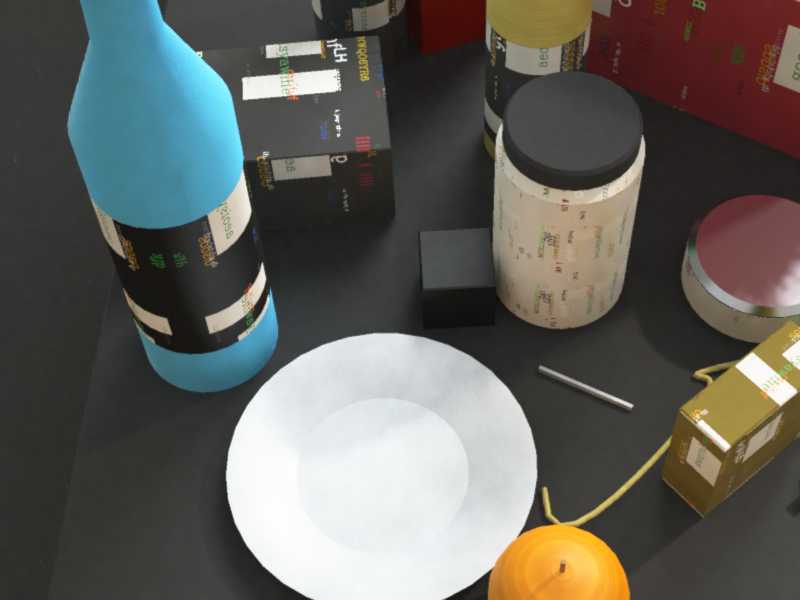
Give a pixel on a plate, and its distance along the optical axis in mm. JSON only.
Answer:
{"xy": [381, 470], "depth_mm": 724}

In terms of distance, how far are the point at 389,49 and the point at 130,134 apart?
12.55 inches

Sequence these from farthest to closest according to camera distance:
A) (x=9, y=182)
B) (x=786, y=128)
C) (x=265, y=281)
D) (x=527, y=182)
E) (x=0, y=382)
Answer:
(x=9, y=182) > (x=0, y=382) > (x=786, y=128) > (x=265, y=281) > (x=527, y=182)

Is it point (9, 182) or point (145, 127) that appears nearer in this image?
point (145, 127)

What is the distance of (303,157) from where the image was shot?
769 mm

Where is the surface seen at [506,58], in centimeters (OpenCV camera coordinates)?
(6.0, -13.5, 76.6)

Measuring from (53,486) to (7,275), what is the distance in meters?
0.32

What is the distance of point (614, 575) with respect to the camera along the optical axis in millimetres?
634

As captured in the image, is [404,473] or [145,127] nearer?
[145,127]

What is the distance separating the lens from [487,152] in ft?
2.79

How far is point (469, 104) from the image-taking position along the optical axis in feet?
2.86

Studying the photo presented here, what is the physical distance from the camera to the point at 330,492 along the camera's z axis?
2.354 ft

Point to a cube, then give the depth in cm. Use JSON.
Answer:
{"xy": [457, 278], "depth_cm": 74.7}

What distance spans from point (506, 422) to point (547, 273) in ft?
0.27

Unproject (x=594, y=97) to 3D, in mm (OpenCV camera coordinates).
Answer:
(98, -102, 687)

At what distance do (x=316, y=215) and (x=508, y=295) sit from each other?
12.9 cm

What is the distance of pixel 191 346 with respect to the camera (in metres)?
0.72

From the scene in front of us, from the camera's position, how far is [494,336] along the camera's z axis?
2.537 feet

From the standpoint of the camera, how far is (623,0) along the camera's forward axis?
2.690 feet
